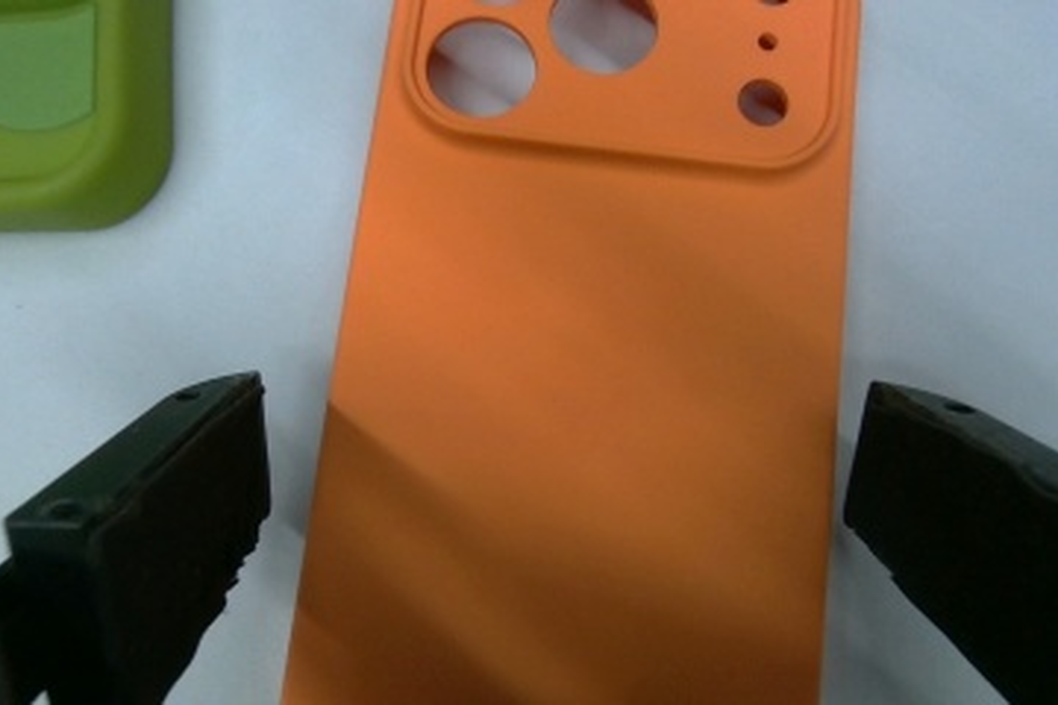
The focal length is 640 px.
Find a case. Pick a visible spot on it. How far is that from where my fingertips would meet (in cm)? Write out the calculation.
Where the fingertips would meet: at (544, 389), depth ≈ 11.2 cm
Case: at (589, 365), depth ≈ 9.4 cm
Ahead = object depth - fingertip depth = 9.4 - 11.2 = -1.8 cm
Right of the fingertips ≈ 0.5 cm
Down from the fingertips ≈ -0.5 cm
Total distance = √(ahead² + right² + down²) = √((-1.8)² + 0.5² + (-0.5)²) = 1.9 cm
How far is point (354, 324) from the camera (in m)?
0.10
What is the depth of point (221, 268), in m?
0.11
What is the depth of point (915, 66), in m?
0.11
